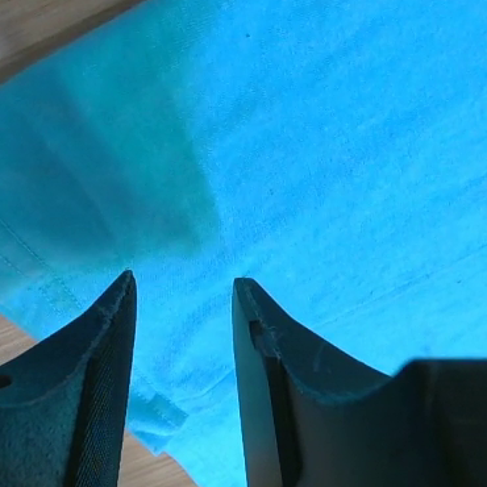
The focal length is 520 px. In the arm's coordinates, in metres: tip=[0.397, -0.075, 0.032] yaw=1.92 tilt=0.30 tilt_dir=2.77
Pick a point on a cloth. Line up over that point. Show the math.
Cloth: pixel (359, 117)
Spot straight below the gripper: (177, 248)
Gap right in the picture ≈ 0.052 m
Gap up in the picture ≈ 0.041 m
Picture right, in the arm's axes = (cos(yaw), sin(yaw)) = (cos(1.92), sin(1.92)) = (-0.342, 0.940)
Picture up, in the arm's axes = (-sin(yaw), cos(yaw)) = (-0.940, -0.342)
Move = gap right × picture right + gap up × picture up = 0.052 × (-0.342, 0.940) + 0.041 × (-0.940, -0.342) = (-0.056, 0.035) m
Target = tip + move = (0.397, -0.075) + (-0.056, 0.035) = (0.341, -0.040) m
Distance to move = √((-0.056)² + 0.035²) = 0.066 m
Lined up to begin with (within 0.02 m)? 0.066 ≥ 0.02, so no
